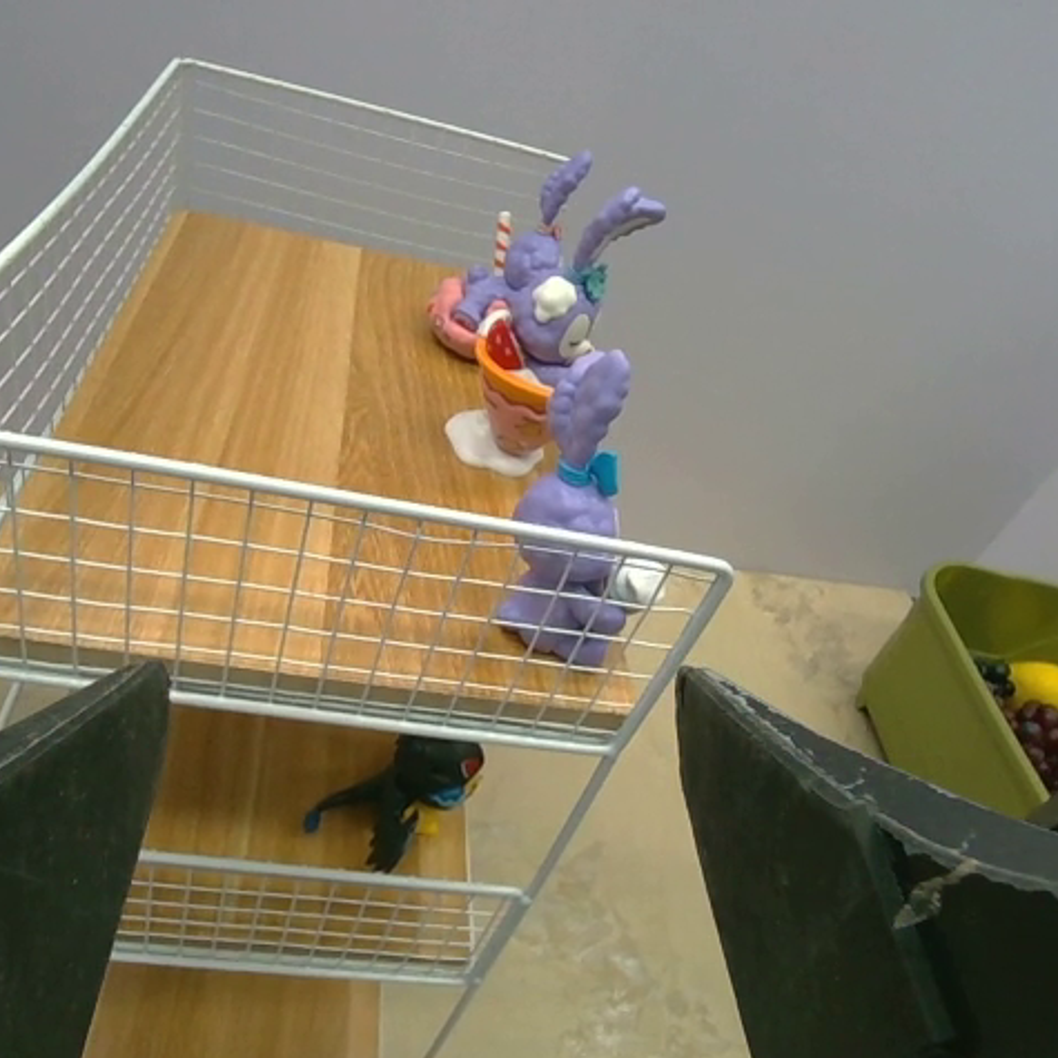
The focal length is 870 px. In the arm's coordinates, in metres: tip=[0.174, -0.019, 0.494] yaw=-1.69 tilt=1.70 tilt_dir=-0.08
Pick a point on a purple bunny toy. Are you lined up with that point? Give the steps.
Purple bunny toy: pixel (553, 299)
Where the gripper would land if lowered vertically: (347, 884)
Gap right in the image ≈ 0.038 m
Gap up in the image ≈ 0.169 m
Image right, in the arm's axes = (cos(yaw), sin(yaw)) = (cos(-1.69), sin(-1.69)) = (-0.119, -0.993)
Image up, in the arm's axes = (-sin(yaw), cos(yaw)) = (0.993, -0.119)
Move = gap right × image right + gap up × image up = 0.038 × (-0.119, -0.993) + 0.169 × (0.993, -0.119) = (0.163, -0.058) m
New position = tip + move = (0.174, -0.019) + (0.163, -0.058) = (0.337, -0.077) m
Distance to move = √(0.163² + (-0.058)²) = 0.173 m
Lined up (within 0.02 m)? 0.173 ≥ 0.02, so no
